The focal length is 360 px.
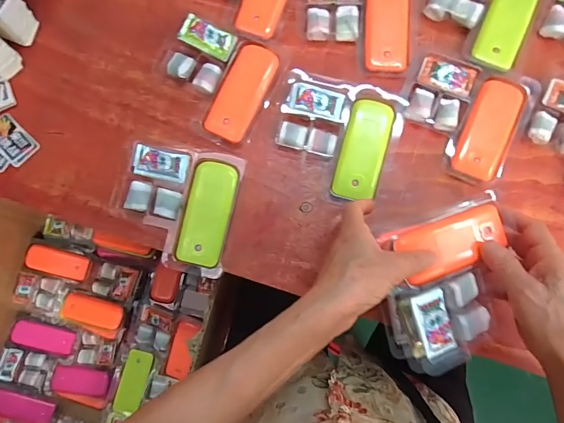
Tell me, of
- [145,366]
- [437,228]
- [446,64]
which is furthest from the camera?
[145,366]

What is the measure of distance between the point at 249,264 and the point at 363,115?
194 mm

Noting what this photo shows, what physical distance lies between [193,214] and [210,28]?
20.2cm

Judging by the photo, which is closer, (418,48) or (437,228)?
(437,228)

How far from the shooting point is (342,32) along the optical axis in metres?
0.419

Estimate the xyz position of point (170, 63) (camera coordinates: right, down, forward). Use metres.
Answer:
(-0.122, -0.158, 0.407)

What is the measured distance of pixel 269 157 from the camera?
0.394 meters

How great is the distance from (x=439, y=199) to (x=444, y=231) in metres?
0.074

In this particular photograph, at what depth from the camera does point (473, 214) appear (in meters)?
0.326

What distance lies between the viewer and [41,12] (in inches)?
16.91

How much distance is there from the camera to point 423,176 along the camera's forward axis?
390mm

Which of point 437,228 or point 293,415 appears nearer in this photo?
point 437,228

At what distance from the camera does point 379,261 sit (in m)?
0.267

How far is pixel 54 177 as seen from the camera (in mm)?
389

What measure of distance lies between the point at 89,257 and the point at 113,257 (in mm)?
50

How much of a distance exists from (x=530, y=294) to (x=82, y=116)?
0.457m

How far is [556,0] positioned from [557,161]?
0.584 ft

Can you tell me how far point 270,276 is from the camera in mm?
363

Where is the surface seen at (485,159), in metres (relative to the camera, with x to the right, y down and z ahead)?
(0.210, -0.051, 0.384)

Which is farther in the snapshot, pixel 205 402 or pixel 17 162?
pixel 17 162

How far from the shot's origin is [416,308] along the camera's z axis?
11.63 inches

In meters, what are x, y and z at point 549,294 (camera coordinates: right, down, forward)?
(0.202, 0.064, 0.271)

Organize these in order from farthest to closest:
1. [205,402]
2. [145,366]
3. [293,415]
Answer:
1. [145,366]
2. [293,415]
3. [205,402]
